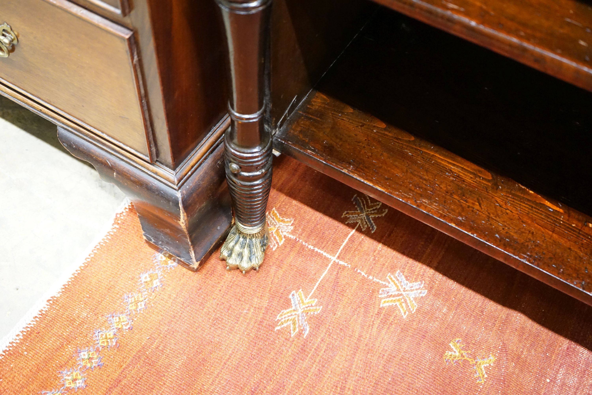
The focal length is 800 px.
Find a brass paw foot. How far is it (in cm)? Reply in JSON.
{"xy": [244, 249], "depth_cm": 90.3}
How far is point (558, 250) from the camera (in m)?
0.791
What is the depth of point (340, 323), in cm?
89.6
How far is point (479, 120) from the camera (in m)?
0.870
